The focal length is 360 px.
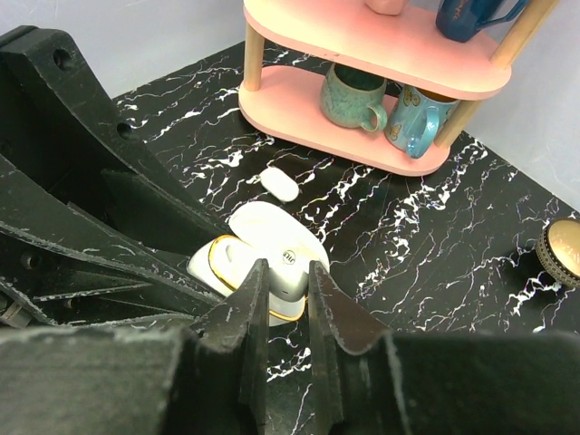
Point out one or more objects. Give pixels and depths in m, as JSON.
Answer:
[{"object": "earbud", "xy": [288, 261], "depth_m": 0.152}]

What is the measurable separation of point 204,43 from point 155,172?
2.201 ft

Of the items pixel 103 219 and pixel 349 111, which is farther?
pixel 349 111

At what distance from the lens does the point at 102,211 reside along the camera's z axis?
6.78 inches

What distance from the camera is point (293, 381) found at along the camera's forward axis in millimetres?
430

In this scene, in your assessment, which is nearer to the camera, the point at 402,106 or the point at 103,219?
the point at 103,219

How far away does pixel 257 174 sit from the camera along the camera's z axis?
0.582 m

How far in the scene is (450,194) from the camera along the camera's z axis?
622mm

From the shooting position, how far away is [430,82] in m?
0.459

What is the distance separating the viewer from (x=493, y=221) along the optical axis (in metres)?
0.604

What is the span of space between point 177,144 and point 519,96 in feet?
1.942

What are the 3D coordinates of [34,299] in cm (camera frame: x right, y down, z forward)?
(-10.2, 3.1, 13.8)

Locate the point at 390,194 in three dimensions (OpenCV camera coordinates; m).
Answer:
(0.164, -0.046, 0.602)

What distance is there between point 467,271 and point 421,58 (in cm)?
32.0

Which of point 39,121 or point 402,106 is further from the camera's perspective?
point 402,106

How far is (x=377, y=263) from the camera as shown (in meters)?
0.530

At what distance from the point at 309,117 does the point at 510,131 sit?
377 millimetres

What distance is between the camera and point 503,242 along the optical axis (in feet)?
1.918
